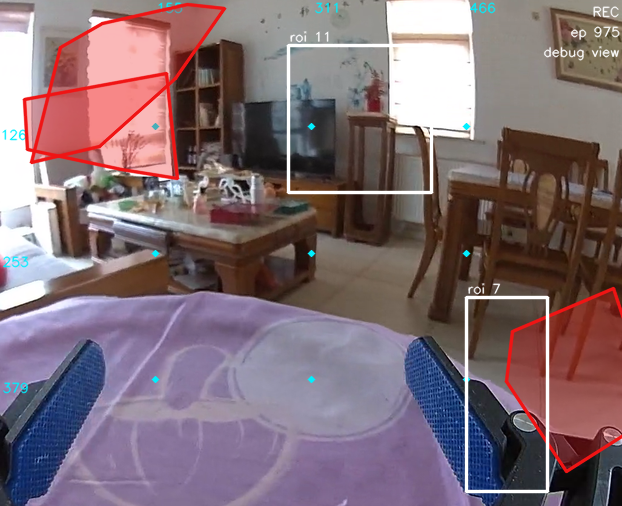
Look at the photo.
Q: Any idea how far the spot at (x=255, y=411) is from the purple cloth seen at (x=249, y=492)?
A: 0.07 meters
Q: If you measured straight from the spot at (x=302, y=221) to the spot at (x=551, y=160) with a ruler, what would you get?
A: 1.39 meters
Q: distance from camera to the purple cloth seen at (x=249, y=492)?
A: 0.18 meters
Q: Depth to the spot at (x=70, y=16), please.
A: 2.64 meters
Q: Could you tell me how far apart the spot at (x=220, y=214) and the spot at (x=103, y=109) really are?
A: 2.51 meters
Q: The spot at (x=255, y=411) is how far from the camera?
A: 0.25 meters
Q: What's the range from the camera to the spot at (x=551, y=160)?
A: 1.23 meters
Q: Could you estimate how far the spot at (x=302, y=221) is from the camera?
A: 2.17 meters
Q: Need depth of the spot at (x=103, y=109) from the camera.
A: 3.28 meters
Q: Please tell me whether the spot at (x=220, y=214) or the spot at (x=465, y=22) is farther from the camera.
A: the spot at (x=465, y=22)
